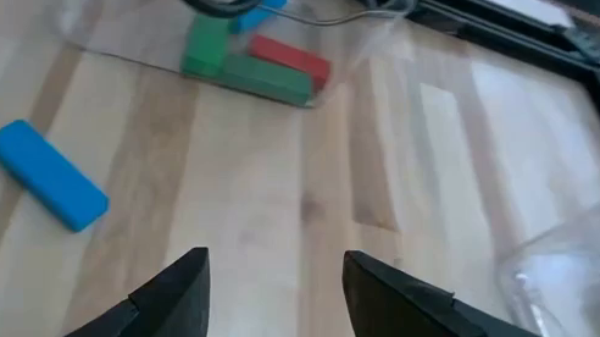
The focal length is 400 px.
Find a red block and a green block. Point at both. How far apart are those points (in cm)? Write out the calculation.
Red block: at (268, 49), depth ≈ 33.4 cm
Green block: at (253, 75), depth ≈ 31.8 cm
Gap in the image plane ≈ 3.0 cm
Depth gap = 33.4 − 31.8 = 1.6 cm
Straight-line distance = √(gap in the image plane² + depth gap²) = √(3.0² + 1.6²) = 3.4 cm
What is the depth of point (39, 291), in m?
0.209
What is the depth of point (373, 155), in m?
0.337
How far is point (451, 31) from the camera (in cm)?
47.6
